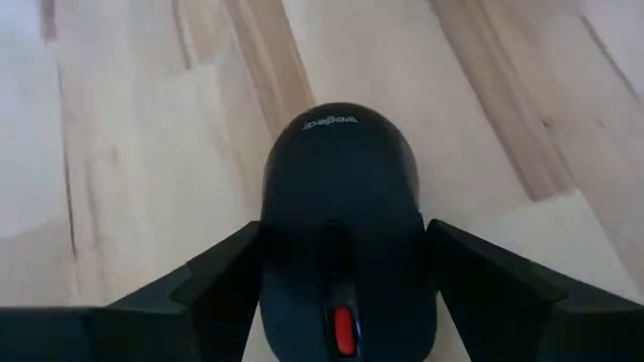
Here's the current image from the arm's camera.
In the wrist view, how should the gripper be shifted to sit in line with the black computer mouse at [342, 221] in centimeters?
Answer:
left: 0.4, then up: 1.4
